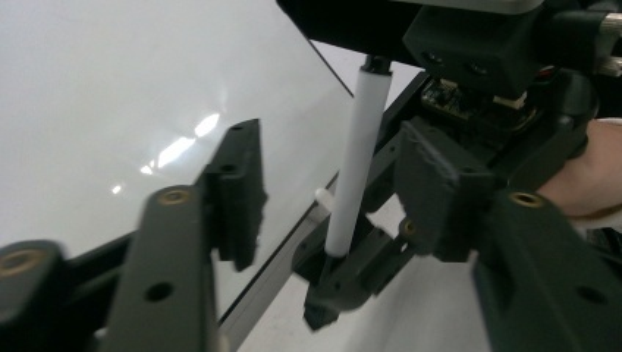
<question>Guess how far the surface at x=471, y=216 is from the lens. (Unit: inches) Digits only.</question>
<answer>3.4</answer>
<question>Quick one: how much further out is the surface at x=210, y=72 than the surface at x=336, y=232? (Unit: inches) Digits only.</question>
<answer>3.4</answer>
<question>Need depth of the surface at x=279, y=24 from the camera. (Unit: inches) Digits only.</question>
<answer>11.1</answer>
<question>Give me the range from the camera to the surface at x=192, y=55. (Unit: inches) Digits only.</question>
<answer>8.9</answer>
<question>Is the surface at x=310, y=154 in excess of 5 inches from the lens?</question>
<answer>yes</answer>
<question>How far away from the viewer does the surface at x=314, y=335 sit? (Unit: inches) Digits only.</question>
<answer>8.3</answer>
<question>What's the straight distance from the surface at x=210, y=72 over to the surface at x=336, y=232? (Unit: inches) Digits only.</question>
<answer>6.2</answer>
